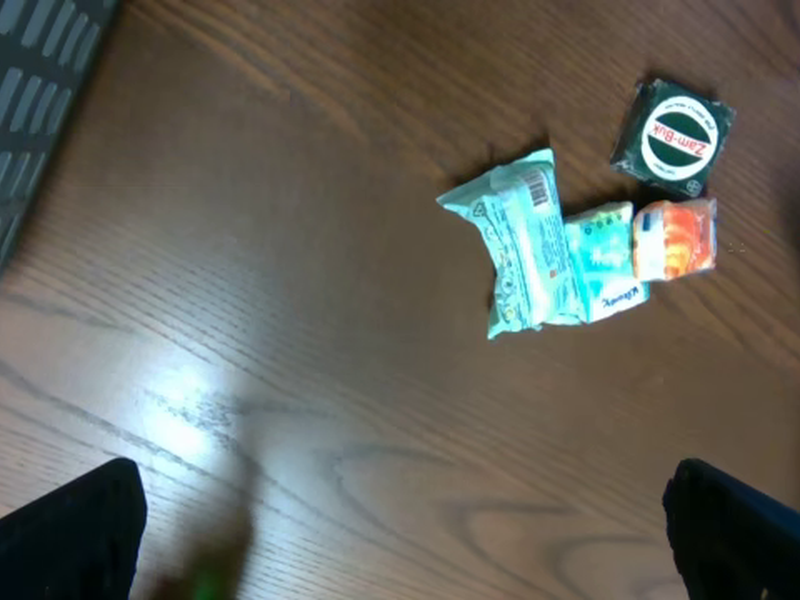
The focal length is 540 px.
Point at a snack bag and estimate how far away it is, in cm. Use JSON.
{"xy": [672, 225], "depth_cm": 35.6}
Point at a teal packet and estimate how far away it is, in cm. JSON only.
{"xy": [505, 200], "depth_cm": 34.5}
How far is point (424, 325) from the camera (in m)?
0.388
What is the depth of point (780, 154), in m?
0.415
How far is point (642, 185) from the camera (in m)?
0.397
